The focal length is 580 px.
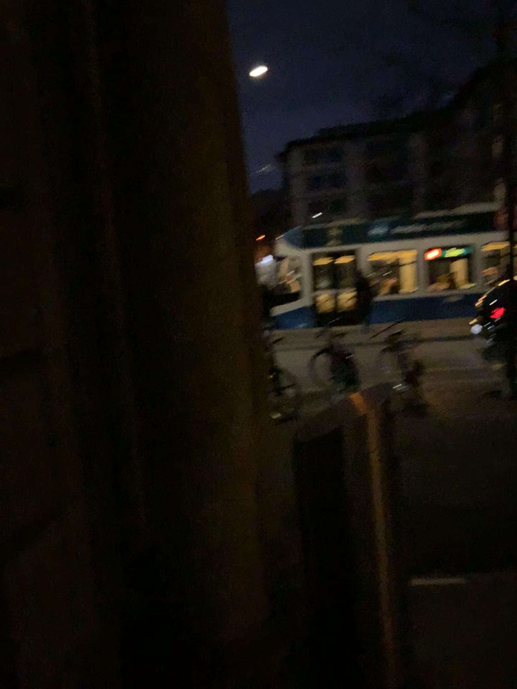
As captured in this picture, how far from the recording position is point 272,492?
267 cm

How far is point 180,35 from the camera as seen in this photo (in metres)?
1.83

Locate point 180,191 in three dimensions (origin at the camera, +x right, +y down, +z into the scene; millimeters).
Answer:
(-243, -462, 1822)

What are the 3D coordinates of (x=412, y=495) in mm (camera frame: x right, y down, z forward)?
(1116, 1142, 4152)

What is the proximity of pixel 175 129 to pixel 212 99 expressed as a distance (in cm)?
19

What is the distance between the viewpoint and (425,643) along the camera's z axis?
2213 millimetres

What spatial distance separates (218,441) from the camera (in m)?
1.91

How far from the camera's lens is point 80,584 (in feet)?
6.70

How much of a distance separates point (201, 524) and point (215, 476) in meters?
0.17

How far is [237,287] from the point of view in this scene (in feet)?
6.56

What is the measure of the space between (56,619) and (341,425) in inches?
44.4

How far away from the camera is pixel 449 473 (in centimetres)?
461

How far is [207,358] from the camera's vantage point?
1882mm

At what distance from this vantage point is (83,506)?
82.9 inches

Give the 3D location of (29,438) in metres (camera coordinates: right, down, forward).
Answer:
(-0.71, 0.32, 1.80)
